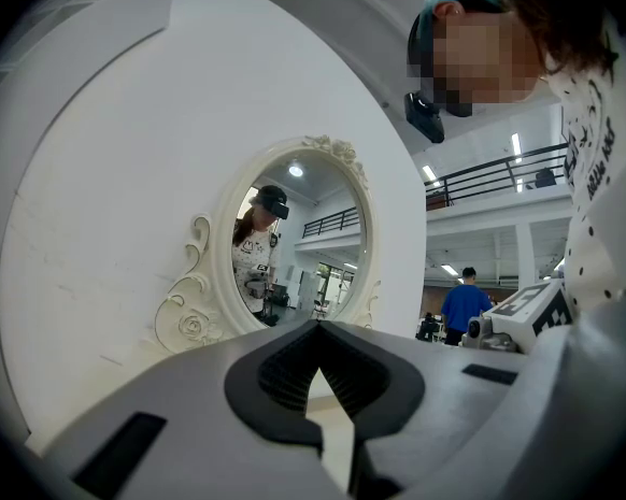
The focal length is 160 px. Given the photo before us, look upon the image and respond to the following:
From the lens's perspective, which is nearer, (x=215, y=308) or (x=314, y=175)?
(x=215, y=308)

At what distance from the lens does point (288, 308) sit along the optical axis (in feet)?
1.39

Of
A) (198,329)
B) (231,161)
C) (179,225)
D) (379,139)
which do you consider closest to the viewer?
(198,329)

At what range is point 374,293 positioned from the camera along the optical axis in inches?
22.15

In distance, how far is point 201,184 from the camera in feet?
1.10

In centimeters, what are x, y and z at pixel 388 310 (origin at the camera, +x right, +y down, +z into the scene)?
(32.9, 26.8, 64.9)

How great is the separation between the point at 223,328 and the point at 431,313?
7.54 metres

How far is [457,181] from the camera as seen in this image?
2.65 m

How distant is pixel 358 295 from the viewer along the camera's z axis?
53.1cm

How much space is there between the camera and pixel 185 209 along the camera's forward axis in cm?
32.0

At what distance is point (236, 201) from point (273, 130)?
0.941 feet

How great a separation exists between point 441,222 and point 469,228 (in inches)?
20.51

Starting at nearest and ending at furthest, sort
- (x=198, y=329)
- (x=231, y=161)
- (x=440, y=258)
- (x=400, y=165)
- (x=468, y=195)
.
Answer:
(x=198, y=329) < (x=231, y=161) < (x=400, y=165) < (x=468, y=195) < (x=440, y=258)

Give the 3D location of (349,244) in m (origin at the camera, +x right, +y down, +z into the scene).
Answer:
(0.128, -0.019, 0.568)

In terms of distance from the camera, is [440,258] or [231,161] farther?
[440,258]

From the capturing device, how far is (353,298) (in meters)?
0.53

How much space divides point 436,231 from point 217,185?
333.6 centimetres

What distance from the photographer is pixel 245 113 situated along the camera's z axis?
1.270ft

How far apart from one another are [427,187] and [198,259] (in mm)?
4625

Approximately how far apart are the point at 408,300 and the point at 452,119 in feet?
15.90

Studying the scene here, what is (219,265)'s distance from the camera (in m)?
0.31

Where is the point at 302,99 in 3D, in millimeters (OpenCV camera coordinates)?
(-47, -593, 494)

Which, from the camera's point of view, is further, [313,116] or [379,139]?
[379,139]
